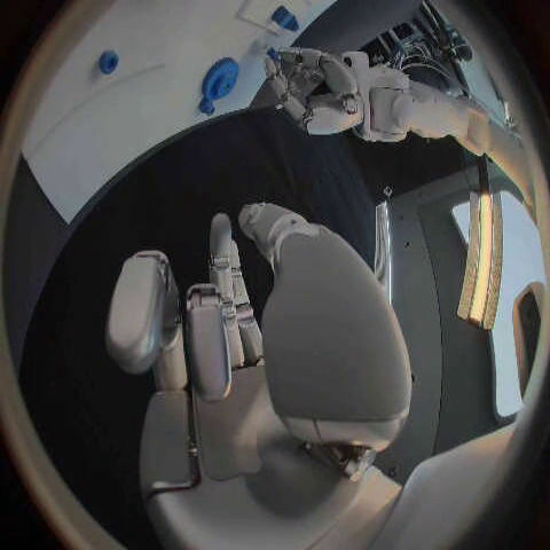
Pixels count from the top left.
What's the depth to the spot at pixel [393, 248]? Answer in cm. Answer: Around 181.0 centimetres
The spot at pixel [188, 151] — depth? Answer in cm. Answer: Around 20.5 centimetres
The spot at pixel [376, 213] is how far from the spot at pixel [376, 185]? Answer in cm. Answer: Around 39.9 centimetres
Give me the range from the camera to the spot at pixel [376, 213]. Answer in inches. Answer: Around 87.4 inches
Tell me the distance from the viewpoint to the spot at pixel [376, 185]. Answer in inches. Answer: Around 79.9 inches
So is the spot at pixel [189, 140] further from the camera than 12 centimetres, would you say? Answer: Yep
